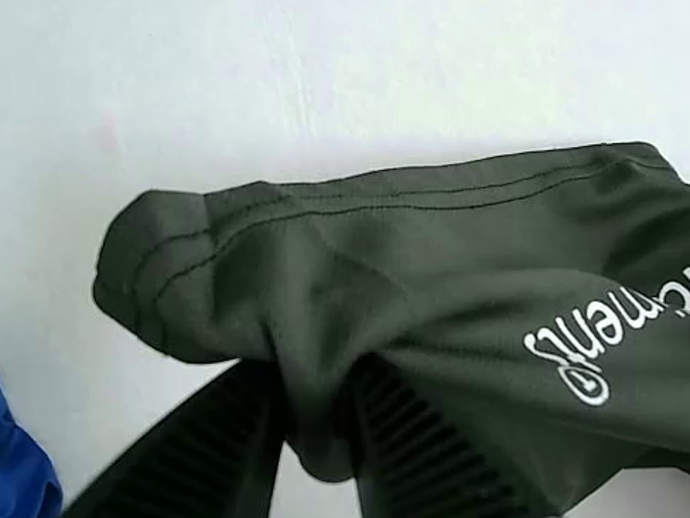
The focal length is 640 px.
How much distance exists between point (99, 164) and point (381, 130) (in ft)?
0.526

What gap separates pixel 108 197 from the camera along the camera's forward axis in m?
0.356

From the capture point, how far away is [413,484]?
0.303 ft

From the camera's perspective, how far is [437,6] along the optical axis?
1.047 feet

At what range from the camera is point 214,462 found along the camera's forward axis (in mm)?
96

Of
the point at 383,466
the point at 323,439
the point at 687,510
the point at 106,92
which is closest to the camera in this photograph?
the point at 383,466

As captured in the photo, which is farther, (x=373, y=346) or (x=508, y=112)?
(x=508, y=112)

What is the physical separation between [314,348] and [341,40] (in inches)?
9.51

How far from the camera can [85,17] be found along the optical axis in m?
0.373

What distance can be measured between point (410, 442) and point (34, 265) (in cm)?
32.2

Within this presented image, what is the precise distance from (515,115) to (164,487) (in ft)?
0.850

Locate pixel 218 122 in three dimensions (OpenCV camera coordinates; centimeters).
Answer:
(-6.8, -7.3, 34.3)

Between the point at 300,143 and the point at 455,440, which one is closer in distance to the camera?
the point at 455,440

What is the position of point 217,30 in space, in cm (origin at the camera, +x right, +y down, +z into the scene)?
(-7.0, -12.4, 35.0)

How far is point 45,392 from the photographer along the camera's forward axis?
35.4cm

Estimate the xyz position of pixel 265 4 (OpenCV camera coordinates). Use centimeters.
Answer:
(-4.3, -13.6, 34.4)

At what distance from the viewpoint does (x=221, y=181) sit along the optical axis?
1.112ft

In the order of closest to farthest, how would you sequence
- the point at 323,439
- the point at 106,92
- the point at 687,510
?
the point at 323,439, the point at 687,510, the point at 106,92

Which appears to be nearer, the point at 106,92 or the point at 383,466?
the point at 383,466

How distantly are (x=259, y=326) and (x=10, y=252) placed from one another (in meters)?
0.298

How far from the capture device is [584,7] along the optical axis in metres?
0.301

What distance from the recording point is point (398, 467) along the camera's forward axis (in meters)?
0.097

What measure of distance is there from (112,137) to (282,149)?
10.1 centimetres
